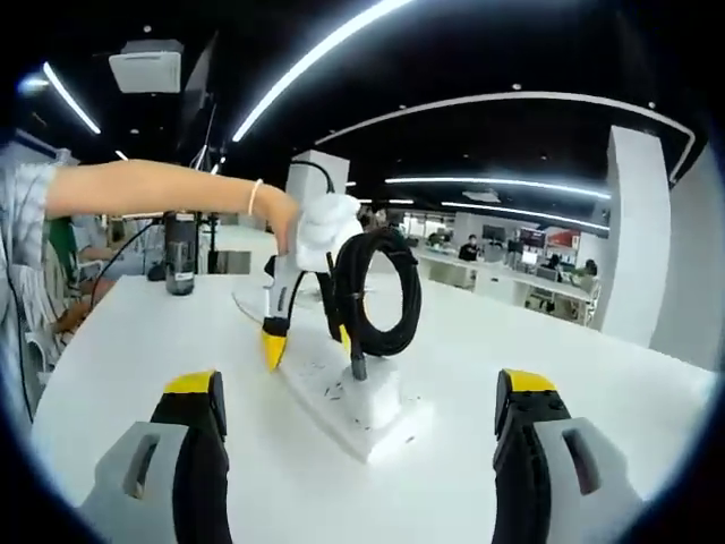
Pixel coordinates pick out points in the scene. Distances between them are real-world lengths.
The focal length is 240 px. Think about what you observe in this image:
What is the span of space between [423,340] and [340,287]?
1.018ft

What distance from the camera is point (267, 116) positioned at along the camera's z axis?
3.241 meters

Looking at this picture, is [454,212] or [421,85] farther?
[454,212]

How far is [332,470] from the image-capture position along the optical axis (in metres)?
0.137

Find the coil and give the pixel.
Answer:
[386, 295]

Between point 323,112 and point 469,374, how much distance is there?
3981 mm

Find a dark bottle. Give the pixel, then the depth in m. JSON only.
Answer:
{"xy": [181, 252], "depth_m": 0.406}

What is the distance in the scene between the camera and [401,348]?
0.180m

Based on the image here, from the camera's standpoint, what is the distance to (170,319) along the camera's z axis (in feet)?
1.021

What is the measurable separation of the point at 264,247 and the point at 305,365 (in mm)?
2042

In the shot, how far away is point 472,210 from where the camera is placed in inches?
184.53

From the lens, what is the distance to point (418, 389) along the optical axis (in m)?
0.262

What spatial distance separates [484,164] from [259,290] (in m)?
4.517

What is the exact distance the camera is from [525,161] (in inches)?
117.81

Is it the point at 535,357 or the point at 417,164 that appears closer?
the point at 535,357

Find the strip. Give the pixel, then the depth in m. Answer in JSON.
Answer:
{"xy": [415, 297], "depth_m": 0.202}

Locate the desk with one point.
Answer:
(137,340)

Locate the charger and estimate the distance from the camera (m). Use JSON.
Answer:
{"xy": [373, 397], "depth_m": 0.148}

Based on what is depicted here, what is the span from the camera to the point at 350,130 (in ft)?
12.174

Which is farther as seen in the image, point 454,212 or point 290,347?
point 454,212

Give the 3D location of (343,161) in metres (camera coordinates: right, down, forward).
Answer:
(-0.363, -2.435, 4.877)

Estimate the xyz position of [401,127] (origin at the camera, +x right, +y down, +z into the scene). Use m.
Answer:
(0.666, -2.340, 3.333)
